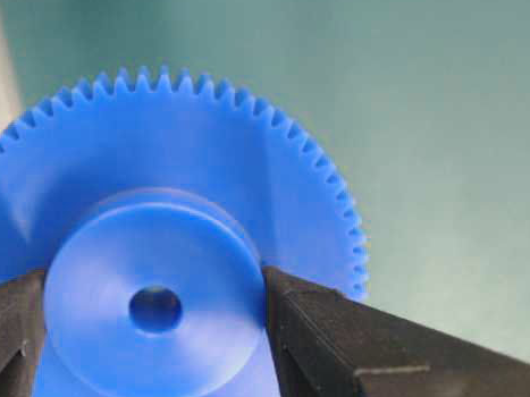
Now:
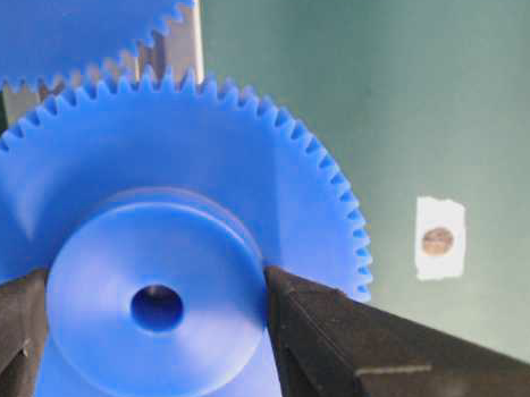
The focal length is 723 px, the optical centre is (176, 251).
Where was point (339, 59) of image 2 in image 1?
[146, 59]
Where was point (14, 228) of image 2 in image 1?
moved
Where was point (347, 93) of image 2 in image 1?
hidden
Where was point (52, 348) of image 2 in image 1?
moved
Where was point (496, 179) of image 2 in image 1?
hidden
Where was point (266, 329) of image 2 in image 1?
moved
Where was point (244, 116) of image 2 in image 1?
moved
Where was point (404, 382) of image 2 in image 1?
on the gripper
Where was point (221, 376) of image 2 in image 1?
moved
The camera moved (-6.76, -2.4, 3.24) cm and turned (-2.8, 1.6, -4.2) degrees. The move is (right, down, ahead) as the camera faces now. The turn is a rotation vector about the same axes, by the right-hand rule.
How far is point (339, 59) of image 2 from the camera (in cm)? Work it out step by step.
Match in image 1: (146, 59)
Lens distortion: small
Without the rotation = (146, 59) rotated by (2.8, -1.6, 4.2) degrees = (141, 18)
Parallax in x = 141 − 339 = -198 px
Pixels from centre = 141 − 176 = -35 px
Depth = (focal length × move right − pixels from centre × move ahead) ÷ parallax = (723 × (-6.76) − (-35) × 3.24) ÷ (-198) = (-4887.48 − (-113.4)) ÷ (-198) = -4774.08 ÷ (-198) = 24.1 cm
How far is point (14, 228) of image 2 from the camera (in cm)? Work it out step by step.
Match in image 1: it moved, so can't triangulate
Depth ≈ 15.2 cm
